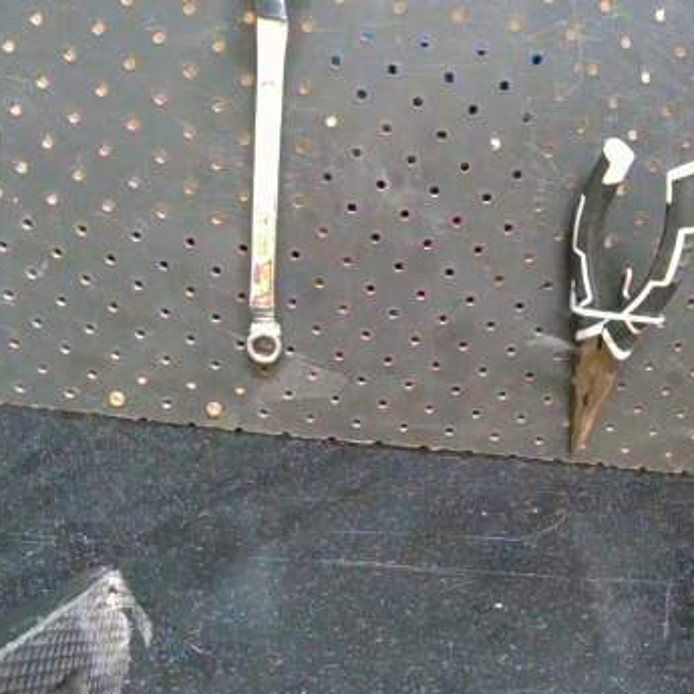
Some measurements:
Where does the pegboard at (27, 131) sit relative to the end effector, in its frame, along all three axes?
A. left 8 inches, down 1 inch, forward 9 inches
B. left 8 inches, up 1 inch, forward 9 inches
C. right 8 inches, up 1 inch, forward 9 inches
D. right 8 inches, down 1 inch, forward 9 inches
B
If the end effector travels 4.2 inches straight along where it's pointed, does it stop short of the pliers at (616, 308)?
A. No
B. Yes
B
What is the projected distance from the fingertips to the wrench at (264, 349) along the approach direction?
A. 9 inches
B. 19 inches
A
how far is the wrench at (264, 349) off the gripper centerline, left or right?
A. left 4 inches
B. right 4 inches
A
Does the hand's line of travel pass the pliers at (616, 308) at a distance of 2 inches or less?
A. Yes
B. No
B
